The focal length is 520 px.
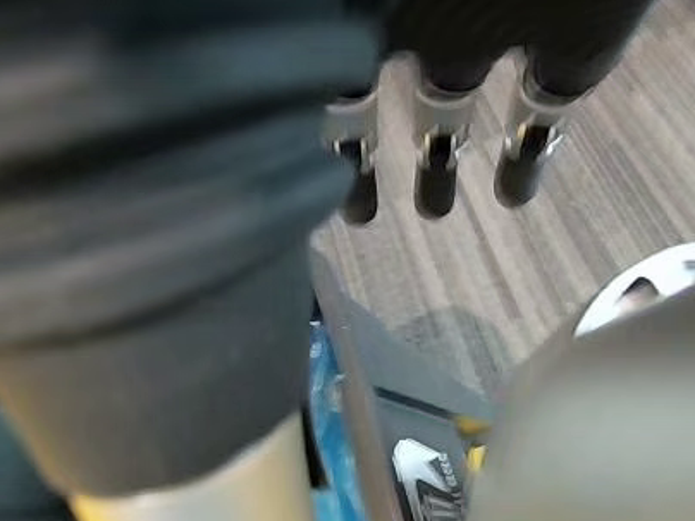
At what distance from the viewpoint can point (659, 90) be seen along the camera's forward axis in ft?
2.06

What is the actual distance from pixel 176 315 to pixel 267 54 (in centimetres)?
2.7

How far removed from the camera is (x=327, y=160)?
0.06 metres

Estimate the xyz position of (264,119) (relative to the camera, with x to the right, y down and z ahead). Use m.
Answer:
(-0.009, -0.015, 0.055)

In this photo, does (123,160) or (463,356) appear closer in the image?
(123,160)

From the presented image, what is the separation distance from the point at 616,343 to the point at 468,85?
0.07 m

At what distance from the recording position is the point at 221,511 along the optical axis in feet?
0.21

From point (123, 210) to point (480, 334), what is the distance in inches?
25.23

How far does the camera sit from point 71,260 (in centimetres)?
5.0

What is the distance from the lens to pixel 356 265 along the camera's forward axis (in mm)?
787

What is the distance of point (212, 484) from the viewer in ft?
0.21

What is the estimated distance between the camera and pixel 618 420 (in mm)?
93

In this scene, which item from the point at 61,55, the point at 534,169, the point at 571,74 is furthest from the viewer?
the point at 534,169

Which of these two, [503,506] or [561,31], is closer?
[561,31]

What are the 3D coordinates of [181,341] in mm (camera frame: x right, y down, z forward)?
(-17, 8, 56)

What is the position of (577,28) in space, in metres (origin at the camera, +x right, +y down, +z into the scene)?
(0.033, -0.033, 0.070)

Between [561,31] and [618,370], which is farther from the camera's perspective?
[618,370]

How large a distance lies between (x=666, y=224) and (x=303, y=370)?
0.63 meters

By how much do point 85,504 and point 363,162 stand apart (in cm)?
9.9

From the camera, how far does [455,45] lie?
0.240 ft

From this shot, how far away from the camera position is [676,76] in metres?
0.62

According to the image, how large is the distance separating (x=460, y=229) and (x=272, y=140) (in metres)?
0.68

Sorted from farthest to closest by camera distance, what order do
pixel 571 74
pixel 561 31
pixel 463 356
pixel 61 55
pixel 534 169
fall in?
pixel 463 356
pixel 534 169
pixel 571 74
pixel 561 31
pixel 61 55
